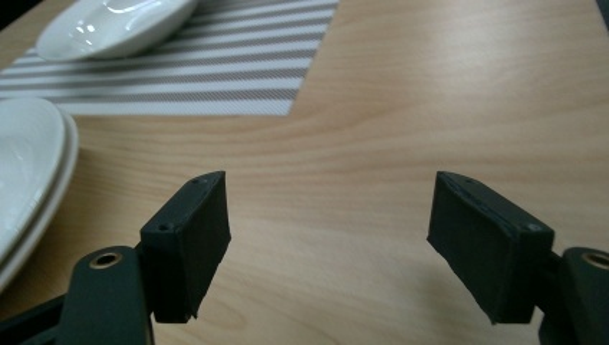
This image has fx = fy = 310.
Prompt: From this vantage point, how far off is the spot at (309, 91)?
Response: 8.3 inches.

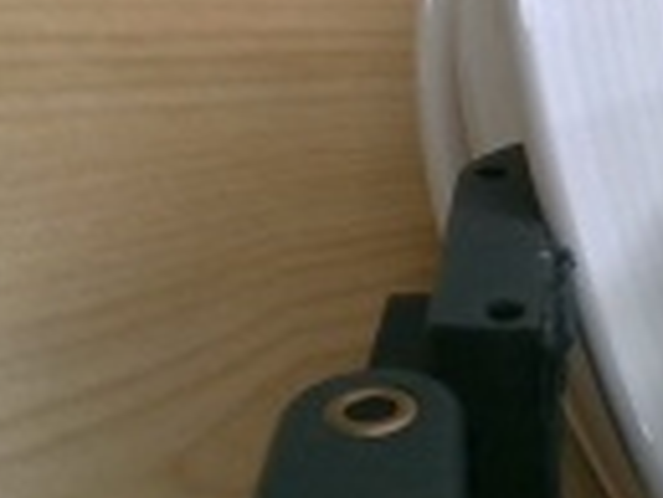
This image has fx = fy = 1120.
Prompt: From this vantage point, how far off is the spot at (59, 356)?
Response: 5.6 inches.

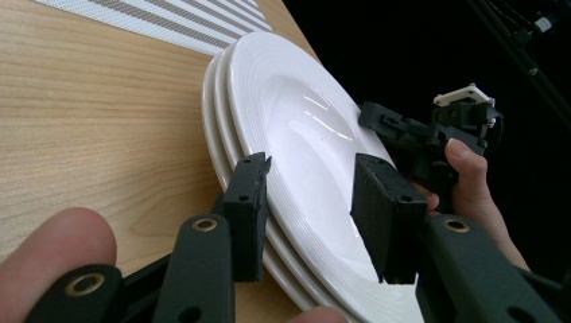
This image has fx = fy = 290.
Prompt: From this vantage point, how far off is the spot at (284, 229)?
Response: 3.9 inches.

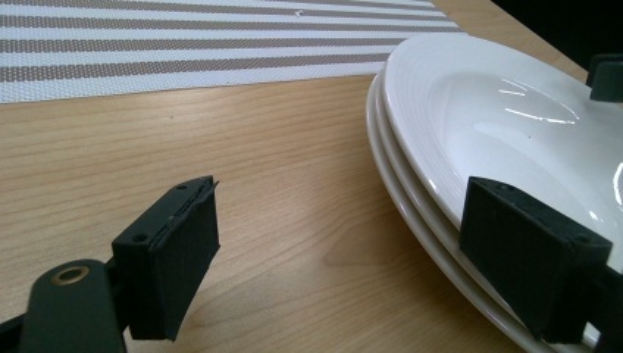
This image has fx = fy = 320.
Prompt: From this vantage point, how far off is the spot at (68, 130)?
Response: 5.6 inches.

